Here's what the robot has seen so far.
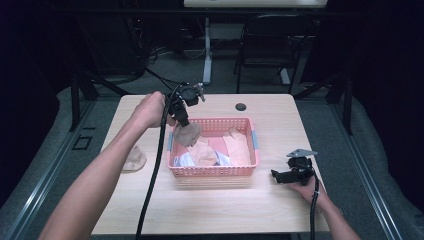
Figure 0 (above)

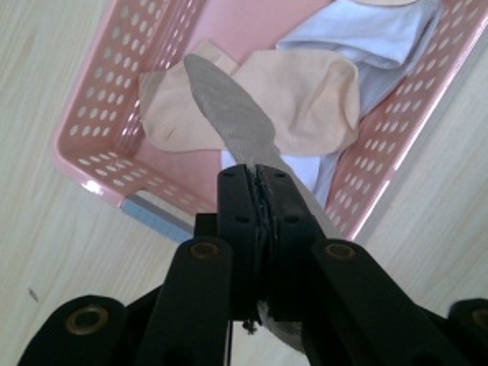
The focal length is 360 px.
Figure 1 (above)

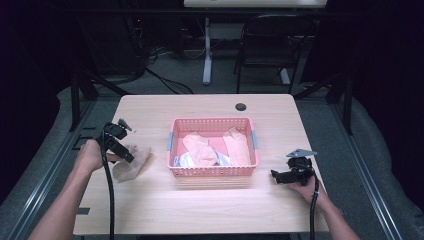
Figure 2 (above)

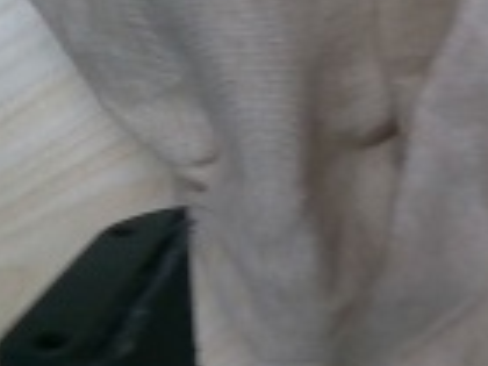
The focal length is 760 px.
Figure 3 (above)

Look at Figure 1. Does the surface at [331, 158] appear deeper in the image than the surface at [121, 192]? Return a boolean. true
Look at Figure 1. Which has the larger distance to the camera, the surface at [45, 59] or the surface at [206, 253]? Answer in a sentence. The surface at [45, 59] is further away.
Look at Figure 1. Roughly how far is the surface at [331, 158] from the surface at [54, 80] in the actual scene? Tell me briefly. Somewhere around 25.8 cm.
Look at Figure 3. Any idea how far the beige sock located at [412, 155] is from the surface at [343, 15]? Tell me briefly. 3.5 cm
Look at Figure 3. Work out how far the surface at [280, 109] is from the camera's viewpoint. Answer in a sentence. It's about 15.8 cm away.
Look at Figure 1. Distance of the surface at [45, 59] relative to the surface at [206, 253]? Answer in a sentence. My estimate is 32.6 cm.
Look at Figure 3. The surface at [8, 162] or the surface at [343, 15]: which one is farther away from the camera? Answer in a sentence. The surface at [8, 162] is further away.
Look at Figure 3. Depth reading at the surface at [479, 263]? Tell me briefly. About 16.3 cm from the camera.
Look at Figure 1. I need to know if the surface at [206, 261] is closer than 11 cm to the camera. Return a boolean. true
